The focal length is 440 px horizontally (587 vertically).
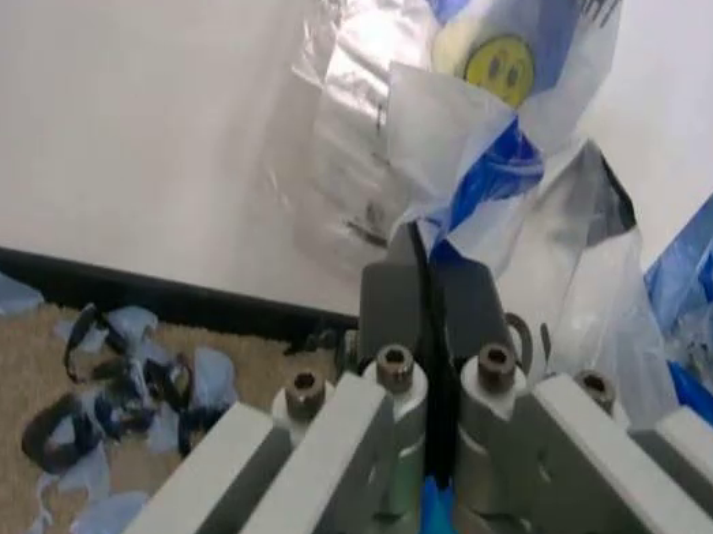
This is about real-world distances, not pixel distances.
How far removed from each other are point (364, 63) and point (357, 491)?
31.7 centimetres

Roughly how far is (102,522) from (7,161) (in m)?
0.255

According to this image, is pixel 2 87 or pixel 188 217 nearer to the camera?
pixel 2 87

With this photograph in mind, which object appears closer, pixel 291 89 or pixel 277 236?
pixel 291 89

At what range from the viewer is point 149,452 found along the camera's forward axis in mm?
457

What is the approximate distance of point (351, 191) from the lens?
379 mm

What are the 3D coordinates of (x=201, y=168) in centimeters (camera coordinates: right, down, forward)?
(-15.3, -7.3, 44.3)

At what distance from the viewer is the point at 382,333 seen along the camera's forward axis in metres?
0.095

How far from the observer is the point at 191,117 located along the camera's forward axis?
16.18 inches

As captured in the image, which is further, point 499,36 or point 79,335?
point 79,335

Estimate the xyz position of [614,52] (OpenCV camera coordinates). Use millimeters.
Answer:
(269, -168, 440)

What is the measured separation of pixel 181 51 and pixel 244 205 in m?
0.138

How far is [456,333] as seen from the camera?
0.306 ft

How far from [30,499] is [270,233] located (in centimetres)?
28.0

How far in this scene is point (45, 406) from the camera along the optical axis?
44.2cm

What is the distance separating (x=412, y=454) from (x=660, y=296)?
1.030 meters

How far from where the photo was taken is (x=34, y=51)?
1.163ft

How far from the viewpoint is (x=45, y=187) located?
1.381ft

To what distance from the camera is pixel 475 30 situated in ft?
1.097

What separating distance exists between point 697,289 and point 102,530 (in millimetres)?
1077

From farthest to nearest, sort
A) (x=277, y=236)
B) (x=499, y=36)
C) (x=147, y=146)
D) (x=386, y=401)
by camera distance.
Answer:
(x=277, y=236)
(x=147, y=146)
(x=499, y=36)
(x=386, y=401)

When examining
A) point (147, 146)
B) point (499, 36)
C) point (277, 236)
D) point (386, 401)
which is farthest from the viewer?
point (277, 236)

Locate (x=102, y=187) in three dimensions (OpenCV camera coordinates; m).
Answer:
(-0.243, -0.058, 0.433)
